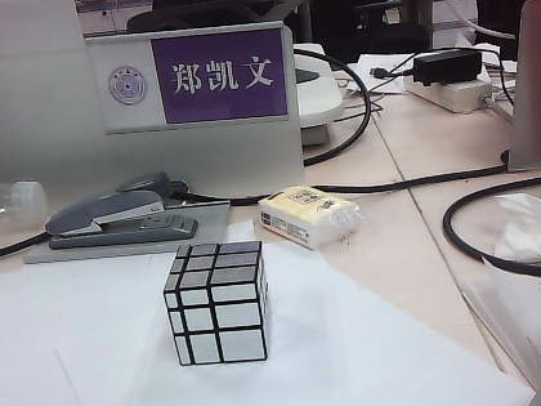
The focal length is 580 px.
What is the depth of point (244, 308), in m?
0.355
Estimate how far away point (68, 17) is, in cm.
66.2
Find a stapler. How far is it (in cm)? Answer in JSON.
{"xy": [130, 214], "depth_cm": 53.1}
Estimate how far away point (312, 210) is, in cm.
49.9
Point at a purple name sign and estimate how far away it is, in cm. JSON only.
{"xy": [215, 76], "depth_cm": 55.2}
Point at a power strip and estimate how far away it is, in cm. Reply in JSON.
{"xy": [456, 96], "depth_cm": 78.6}
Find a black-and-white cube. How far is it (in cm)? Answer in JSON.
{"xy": [215, 285], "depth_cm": 35.1}
